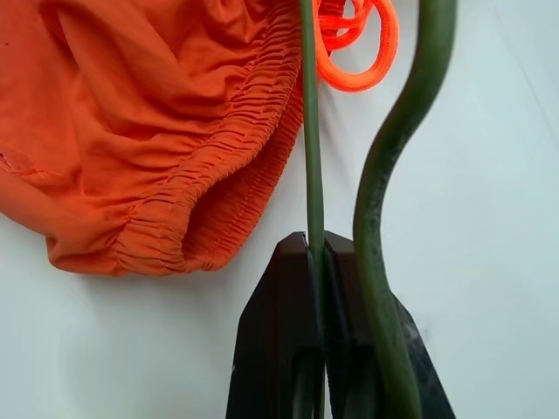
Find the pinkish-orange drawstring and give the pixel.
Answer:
[355, 51]

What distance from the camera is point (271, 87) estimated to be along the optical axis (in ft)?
0.40

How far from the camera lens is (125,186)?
0.368ft

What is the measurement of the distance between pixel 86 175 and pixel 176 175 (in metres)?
0.03

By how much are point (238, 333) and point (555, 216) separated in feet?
0.90

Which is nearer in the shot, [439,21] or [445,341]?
[439,21]

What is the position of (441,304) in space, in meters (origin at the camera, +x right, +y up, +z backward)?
(0.089, -0.051, -0.183)

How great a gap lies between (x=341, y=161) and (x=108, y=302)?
118 millimetres

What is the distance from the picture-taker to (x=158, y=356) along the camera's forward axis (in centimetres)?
12.1

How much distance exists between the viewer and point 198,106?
0.12 m

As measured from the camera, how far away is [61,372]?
11.3 cm

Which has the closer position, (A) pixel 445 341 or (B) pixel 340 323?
(B) pixel 340 323

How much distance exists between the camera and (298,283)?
70mm

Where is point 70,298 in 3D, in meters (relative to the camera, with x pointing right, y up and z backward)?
(-0.069, -0.030, -0.114)

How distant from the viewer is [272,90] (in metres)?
0.12

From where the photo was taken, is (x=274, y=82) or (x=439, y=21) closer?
(x=439, y=21)

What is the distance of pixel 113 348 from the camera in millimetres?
118
